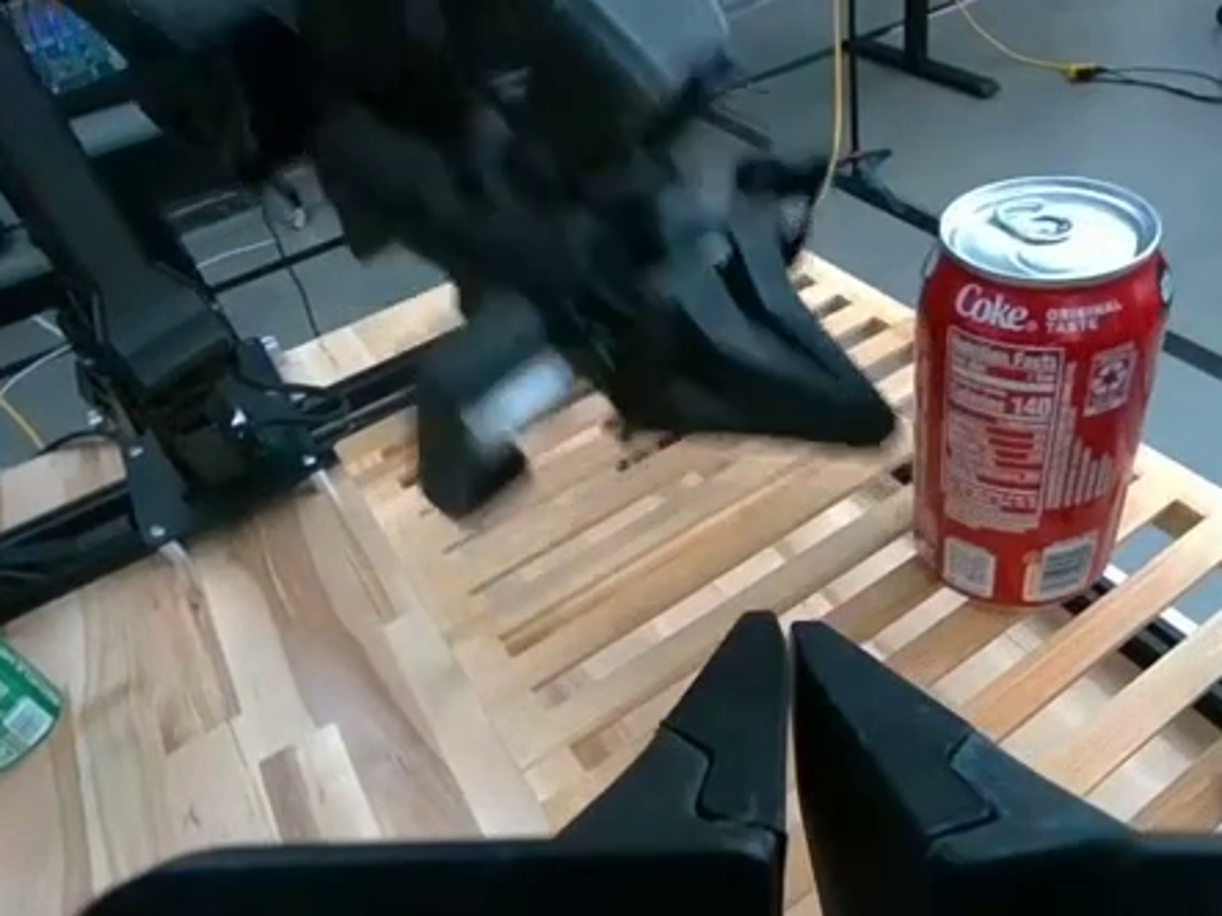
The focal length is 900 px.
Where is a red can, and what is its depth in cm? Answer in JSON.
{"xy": [1033, 387], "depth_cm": 23.1}
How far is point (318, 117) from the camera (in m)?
0.291
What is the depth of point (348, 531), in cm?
61.3
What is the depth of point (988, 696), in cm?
27.8
